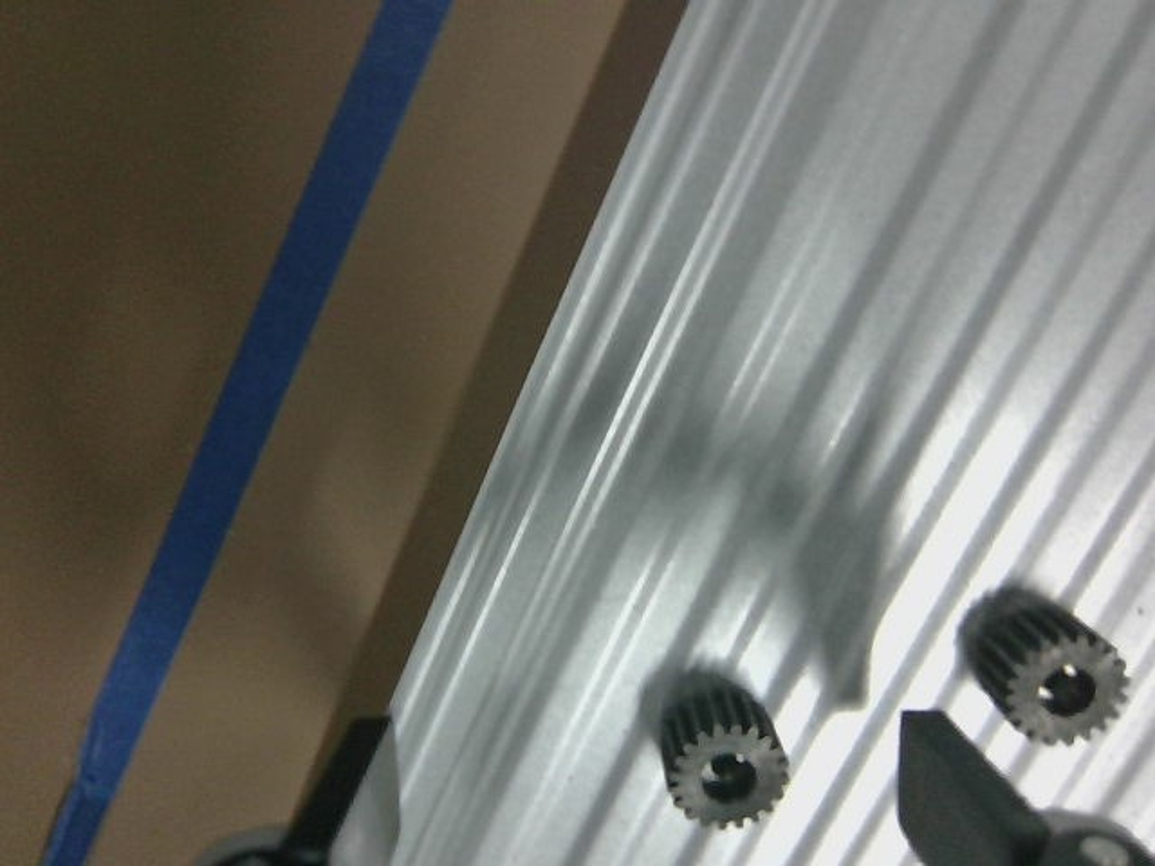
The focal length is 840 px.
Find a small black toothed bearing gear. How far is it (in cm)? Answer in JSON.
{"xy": [724, 756], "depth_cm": 15.7}
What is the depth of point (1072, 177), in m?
0.14
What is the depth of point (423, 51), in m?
0.14
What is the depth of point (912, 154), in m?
0.14
